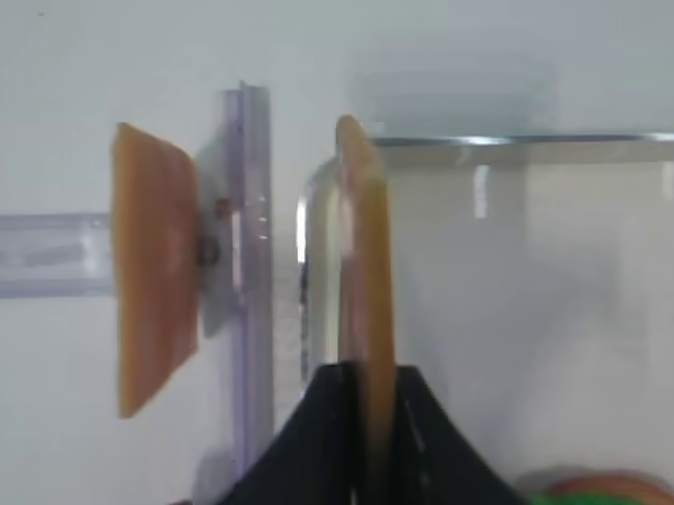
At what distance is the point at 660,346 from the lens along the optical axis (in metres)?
0.287

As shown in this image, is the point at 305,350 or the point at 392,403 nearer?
the point at 392,403

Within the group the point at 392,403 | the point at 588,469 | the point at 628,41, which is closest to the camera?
the point at 392,403

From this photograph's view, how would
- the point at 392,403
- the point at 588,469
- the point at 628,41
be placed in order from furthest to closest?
the point at 588,469 → the point at 628,41 → the point at 392,403

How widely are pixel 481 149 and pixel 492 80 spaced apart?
3.2 centimetres

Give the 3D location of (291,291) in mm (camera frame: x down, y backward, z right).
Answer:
(17, -283, -19)

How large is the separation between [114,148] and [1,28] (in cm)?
13.3

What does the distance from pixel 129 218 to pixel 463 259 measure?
151 millimetres

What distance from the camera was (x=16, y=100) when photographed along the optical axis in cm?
27.5

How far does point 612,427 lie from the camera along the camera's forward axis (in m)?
0.291

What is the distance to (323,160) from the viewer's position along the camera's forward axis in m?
0.277

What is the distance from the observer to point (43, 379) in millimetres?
286

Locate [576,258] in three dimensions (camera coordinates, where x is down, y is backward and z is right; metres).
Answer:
(0.003, -0.283, 0.105)

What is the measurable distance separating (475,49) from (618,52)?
6.1 centimetres

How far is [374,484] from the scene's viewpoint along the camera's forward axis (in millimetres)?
98

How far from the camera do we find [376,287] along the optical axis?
95 mm

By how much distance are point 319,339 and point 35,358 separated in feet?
0.396

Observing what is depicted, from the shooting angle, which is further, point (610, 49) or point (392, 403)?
point (610, 49)

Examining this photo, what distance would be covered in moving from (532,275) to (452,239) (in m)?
0.039

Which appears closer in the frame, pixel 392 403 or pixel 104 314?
pixel 392 403

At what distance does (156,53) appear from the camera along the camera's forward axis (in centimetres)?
27.2

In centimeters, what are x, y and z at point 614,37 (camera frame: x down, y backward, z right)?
(-9.1, -27.0, 11.7)

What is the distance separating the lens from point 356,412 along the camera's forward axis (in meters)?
0.104
